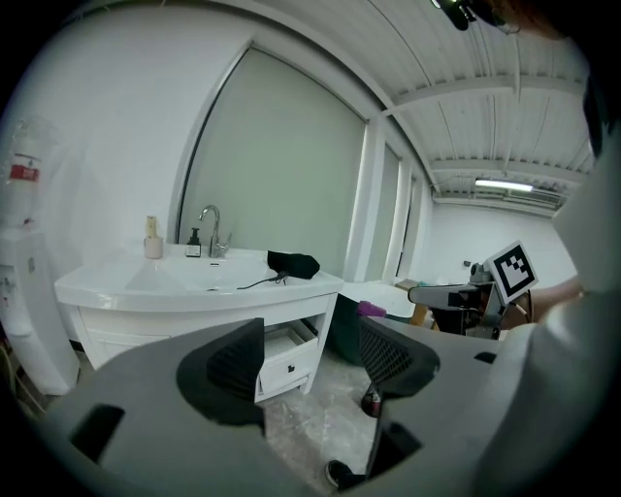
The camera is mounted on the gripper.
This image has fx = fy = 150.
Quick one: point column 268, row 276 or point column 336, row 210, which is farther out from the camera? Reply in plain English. Seen from the camera, of point column 336, row 210 and point column 268, row 276 the further one is point column 336, row 210.
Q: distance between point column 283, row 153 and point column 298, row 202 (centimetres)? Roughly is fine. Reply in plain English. distance from point column 283, row 153 to point column 298, row 202 is roughly 41cm
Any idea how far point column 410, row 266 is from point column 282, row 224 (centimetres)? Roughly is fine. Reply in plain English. A string stretched from point column 410, row 266 to point column 282, row 224 would measure 282cm.
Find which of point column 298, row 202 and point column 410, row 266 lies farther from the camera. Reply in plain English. As for point column 298, row 202 and point column 410, row 266, the farther away is point column 410, row 266.
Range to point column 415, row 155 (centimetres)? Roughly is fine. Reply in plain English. The estimated depth of point column 415, row 155 from the camera is 222cm.
